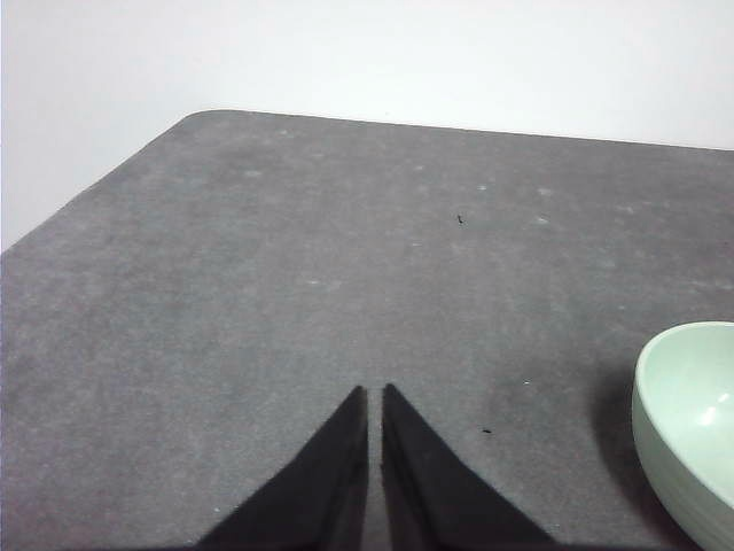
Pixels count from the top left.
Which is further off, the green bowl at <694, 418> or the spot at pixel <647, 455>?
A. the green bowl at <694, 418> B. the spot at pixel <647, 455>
A.
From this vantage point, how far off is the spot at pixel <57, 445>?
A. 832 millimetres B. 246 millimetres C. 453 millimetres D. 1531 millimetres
B.
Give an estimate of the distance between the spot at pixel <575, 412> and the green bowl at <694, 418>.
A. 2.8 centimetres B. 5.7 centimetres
B.
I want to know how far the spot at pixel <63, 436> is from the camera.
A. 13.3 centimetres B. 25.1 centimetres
B.
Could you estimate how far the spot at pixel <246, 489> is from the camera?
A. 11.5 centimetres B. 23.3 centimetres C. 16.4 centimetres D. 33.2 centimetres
B.
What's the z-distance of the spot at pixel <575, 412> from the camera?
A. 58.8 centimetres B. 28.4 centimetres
B.
